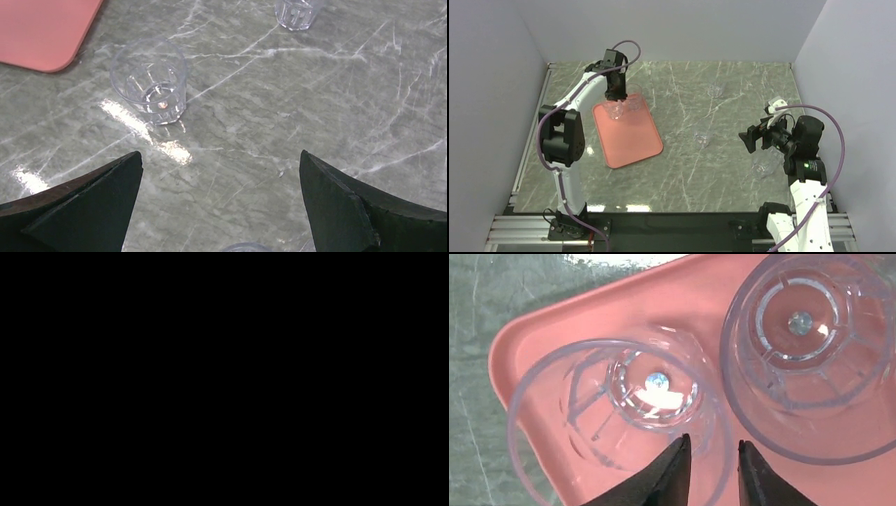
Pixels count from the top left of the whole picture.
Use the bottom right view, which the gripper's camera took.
the tray at <829, 492> forward offset from the fingertips along the approach axis: 1.3 inches
lateral correction for the tray at <829, 492>: right
